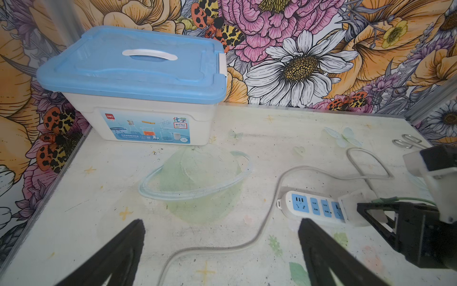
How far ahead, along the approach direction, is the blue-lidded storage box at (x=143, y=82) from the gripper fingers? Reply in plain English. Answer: 24.1cm more.
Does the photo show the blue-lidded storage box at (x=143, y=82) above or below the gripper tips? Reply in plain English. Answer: The blue-lidded storage box at (x=143, y=82) appears above the gripper tips in the photo.
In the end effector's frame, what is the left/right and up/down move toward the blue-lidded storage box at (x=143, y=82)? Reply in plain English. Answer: Move the gripper 14.6cm to the left and 4.1cm up.
